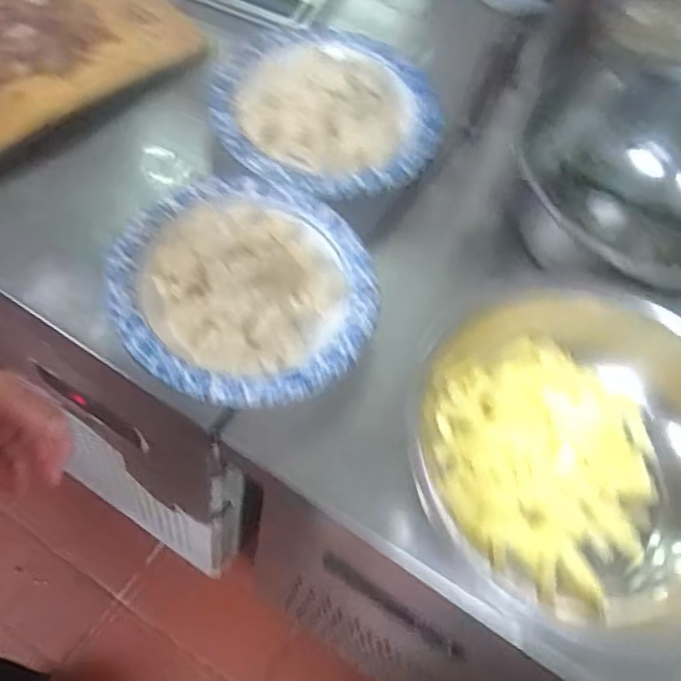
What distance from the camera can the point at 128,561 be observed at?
1.16m

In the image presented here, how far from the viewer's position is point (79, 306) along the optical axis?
57.0 centimetres

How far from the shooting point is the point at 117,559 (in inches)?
45.58

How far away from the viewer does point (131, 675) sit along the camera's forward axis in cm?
106.7

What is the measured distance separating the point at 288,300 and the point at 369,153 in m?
0.20

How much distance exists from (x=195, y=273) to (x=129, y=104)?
217 mm

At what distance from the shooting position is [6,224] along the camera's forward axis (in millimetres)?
594

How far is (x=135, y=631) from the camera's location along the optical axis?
3.633 ft

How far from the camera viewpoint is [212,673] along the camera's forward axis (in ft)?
3.60

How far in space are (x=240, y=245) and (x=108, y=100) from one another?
24.1 centimetres

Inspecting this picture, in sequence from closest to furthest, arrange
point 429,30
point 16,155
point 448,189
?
1. point 16,155
2. point 448,189
3. point 429,30

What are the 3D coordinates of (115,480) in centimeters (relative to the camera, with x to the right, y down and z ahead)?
(-30.9, 19.2, 89.3)

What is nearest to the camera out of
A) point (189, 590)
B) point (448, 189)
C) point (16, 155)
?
point (16, 155)

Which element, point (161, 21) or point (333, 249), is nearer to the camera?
point (333, 249)

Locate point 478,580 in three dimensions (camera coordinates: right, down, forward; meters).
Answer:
(0.101, 0.177, 0.490)

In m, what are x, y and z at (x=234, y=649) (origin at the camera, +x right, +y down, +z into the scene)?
(-0.184, 0.540, 1.120)

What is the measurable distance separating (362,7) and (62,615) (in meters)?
1.04

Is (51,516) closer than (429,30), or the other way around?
(429,30)

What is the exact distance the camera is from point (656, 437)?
0.54 m

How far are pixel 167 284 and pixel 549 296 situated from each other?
320 millimetres

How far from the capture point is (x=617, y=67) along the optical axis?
698mm

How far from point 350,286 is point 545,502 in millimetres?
230

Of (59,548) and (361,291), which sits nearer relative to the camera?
(361,291)
